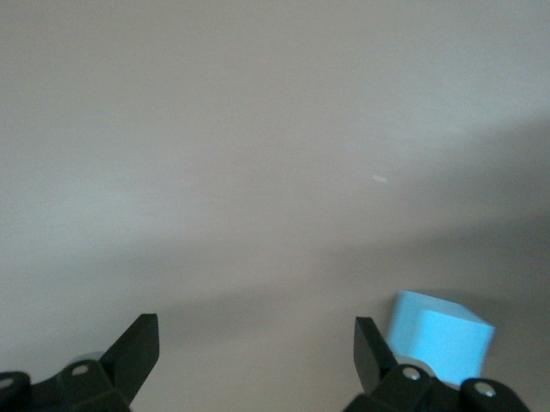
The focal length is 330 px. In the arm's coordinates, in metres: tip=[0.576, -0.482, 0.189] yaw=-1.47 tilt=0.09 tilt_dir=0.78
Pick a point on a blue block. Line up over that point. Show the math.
Blue block: pixel (434, 330)
Where the gripper would land: (278, 265)
Gap right in the image ≈ 0.138 m
Gap up in the image ≈ -0.048 m
Image right, in the arm's axes = (cos(yaw), sin(yaw)) = (cos(-1.47), sin(-1.47)) = (0.101, -0.995)
Image up, in the arm's axes = (-sin(yaw), cos(yaw)) = (0.995, 0.101)
Move = gap right * image right + gap up * image up = 0.138 * (0.101, -0.995) + (-0.048) * (0.995, 0.101) = (-0.034, -0.142) m
Target = tip + move = (0.576, -0.482) + (-0.034, -0.142) = (0.542, -0.624) m
Distance to move = sqrt((-0.034)^2 + (-0.142)^2) = 0.146 m
Lined up to begin with (within 0.02 m)? 0.146 >= 0.02, so no
